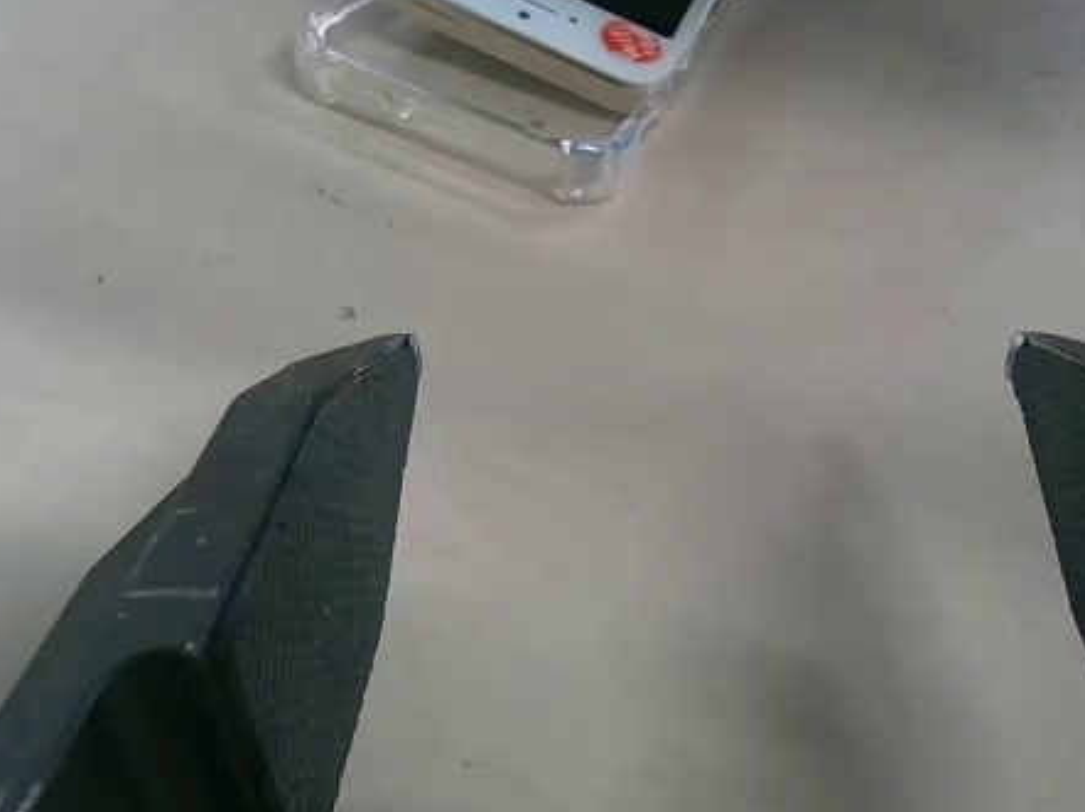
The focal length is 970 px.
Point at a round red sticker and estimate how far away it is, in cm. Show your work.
Pixel: (624, 42)
Edge pixels: (602, 29), (659, 57)
Size in pixels = √((659 - 602)² + (57 - 29)²) = 64 px
True size ≈ 1.1 cm
Depth = focal length × true size / size in pixels = 970 × 1.1 / 64 = 16.7 cm
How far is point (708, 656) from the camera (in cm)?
10.8
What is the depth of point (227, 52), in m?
0.158
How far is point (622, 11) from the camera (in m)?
0.167
